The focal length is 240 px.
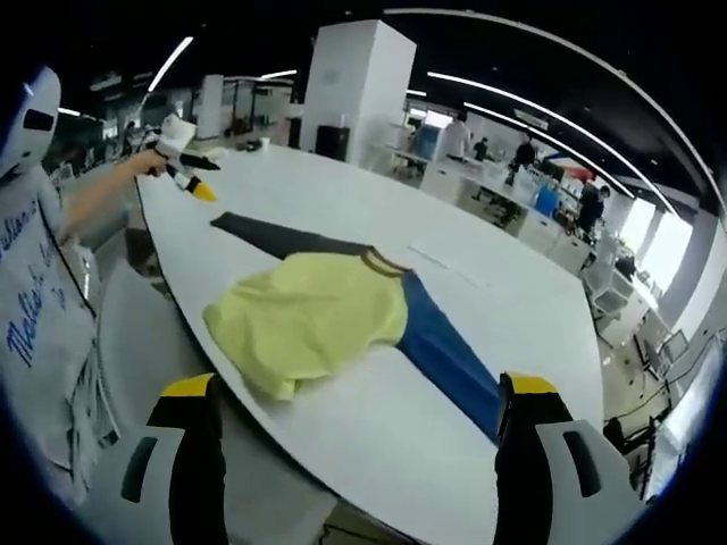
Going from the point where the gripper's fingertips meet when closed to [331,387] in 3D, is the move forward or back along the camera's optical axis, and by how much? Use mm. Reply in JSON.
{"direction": "forward", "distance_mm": 192}

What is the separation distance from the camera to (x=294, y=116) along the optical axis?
3144mm

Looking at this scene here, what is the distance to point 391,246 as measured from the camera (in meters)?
0.664

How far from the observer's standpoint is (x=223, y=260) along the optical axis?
1.609ft

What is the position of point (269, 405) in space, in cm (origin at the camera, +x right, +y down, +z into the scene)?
(-12.2, 18.0, 27.6)

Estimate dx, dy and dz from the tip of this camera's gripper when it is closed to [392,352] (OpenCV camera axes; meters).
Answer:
(0.044, 0.078, 0.260)

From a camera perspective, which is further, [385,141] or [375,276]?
[385,141]

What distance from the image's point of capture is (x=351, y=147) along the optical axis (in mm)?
2707

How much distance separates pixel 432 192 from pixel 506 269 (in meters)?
1.919

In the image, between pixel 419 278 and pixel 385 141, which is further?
pixel 385 141

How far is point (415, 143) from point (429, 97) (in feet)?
13.912

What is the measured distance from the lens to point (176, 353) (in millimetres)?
295

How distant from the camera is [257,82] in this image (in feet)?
15.364

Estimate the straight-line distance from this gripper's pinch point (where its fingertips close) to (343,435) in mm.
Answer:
211

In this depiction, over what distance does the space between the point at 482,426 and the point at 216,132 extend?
7.575 m

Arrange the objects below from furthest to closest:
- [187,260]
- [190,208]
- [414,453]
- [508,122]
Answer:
[508,122], [190,208], [187,260], [414,453]

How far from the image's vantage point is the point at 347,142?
2.662 meters

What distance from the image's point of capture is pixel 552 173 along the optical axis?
375.3 cm

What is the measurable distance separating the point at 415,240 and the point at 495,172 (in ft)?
6.302

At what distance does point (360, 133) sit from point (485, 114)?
4474 millimetres

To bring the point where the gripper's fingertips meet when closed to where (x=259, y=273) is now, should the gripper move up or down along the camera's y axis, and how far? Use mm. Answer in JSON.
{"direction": "up", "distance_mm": 57}

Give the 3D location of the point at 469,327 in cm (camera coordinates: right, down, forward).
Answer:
(23.3, 11.4, 46.4)

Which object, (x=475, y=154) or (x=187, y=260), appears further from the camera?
(x=475, y=154)

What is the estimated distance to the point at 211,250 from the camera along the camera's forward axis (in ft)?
1.678

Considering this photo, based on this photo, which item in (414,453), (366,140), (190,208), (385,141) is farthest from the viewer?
(366,140)

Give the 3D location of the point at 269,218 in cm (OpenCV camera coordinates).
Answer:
(-27.0, -16.6, 67.6)

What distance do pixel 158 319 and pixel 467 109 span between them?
7043mm
